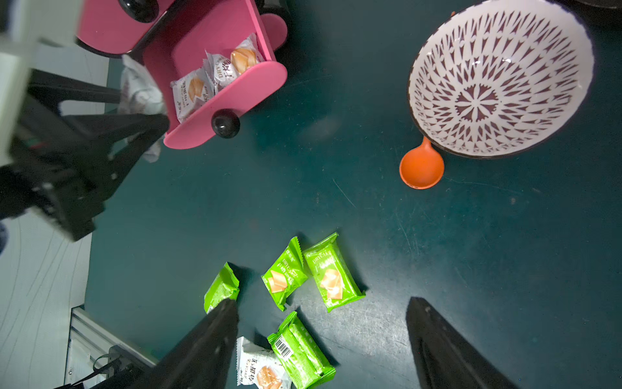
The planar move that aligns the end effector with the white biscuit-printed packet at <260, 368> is 73 millimetres left and 231 millimetres down.
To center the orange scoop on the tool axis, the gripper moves 111 millimetres right and 7 millimetres up.
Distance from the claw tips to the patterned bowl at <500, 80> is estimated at 241 millimetres.
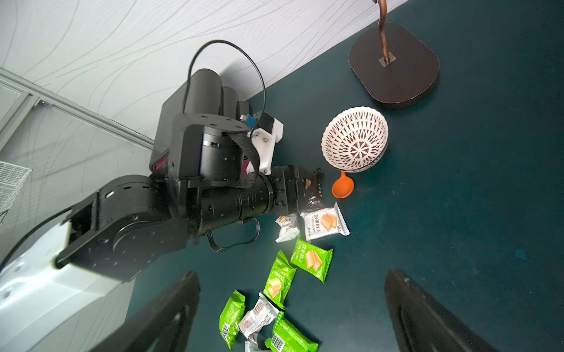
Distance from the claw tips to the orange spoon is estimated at 298 millimetres.
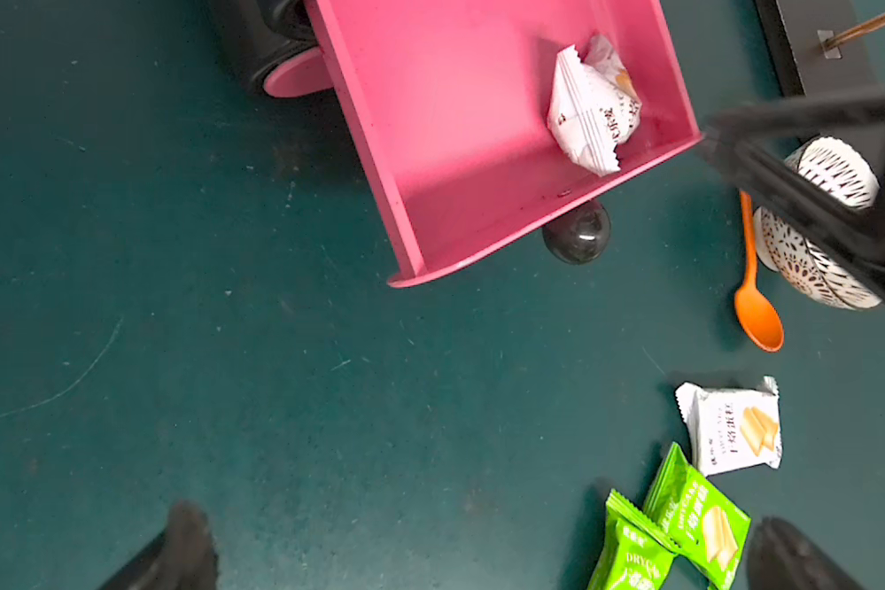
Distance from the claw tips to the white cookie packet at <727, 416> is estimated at 321 millimetres.
